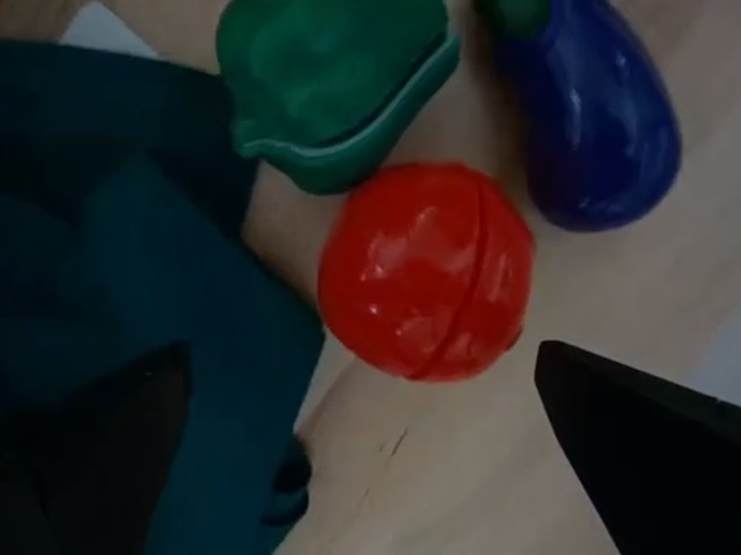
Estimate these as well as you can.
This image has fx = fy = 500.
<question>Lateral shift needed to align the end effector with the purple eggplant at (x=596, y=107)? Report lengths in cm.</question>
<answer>5.1 cm to the right</answer>
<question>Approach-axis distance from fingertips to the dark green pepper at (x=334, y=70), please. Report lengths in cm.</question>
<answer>1.3 cm</answer>
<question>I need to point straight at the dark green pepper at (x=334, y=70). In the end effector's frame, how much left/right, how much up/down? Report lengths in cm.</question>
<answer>0.8 cm to the left and 6.1 cm up</answer>
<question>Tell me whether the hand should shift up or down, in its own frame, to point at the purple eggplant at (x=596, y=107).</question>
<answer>up</answer>
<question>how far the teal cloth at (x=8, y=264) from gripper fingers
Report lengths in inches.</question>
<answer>3.9 in</answer>
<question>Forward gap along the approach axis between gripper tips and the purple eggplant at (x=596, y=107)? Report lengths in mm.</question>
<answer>22 mm</answer>
